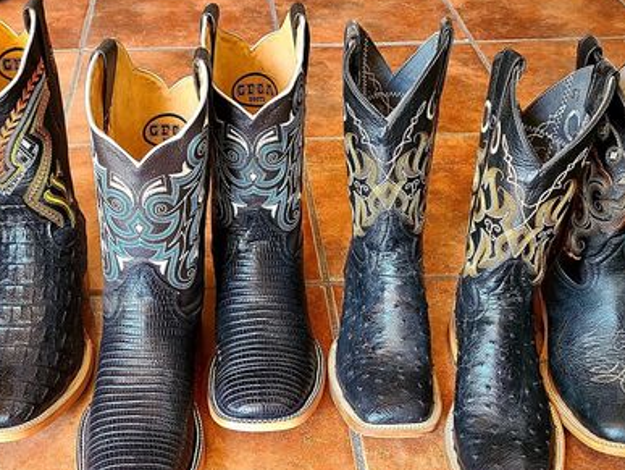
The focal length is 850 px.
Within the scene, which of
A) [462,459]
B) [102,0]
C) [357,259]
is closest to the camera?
[462,459]

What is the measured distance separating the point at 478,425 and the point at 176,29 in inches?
61.3

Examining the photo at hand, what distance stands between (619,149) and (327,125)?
88 centimetres

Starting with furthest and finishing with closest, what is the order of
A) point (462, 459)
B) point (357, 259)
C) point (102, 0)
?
point (102, 0) > point (357, 259) > point (462, 459)

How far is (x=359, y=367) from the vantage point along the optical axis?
1081mm

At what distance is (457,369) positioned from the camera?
1.09m

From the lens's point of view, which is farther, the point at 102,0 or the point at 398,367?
the point at 102,0

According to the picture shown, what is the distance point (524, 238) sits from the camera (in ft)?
3.37

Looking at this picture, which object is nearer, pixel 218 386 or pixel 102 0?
pixel 218 386

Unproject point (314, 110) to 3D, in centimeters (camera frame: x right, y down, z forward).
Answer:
(0, -27, 188)

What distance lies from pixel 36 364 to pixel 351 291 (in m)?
0.43

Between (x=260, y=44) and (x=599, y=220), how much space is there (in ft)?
1.63

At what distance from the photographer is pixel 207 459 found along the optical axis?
1036 mm

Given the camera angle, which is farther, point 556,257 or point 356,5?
point 356,5

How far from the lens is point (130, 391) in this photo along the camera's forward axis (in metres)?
1.01

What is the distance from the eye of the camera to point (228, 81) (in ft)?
3.80

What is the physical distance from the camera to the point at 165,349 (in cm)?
105

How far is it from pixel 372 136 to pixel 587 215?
0.30 metres

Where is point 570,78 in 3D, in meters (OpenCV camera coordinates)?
(0.31, -0.19, 1.05)

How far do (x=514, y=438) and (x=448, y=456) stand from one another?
8cm

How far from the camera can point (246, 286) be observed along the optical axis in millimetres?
1124

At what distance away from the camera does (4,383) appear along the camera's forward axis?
1020mm

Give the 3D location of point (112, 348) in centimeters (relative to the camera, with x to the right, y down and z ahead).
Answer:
(-25, 14, 105)
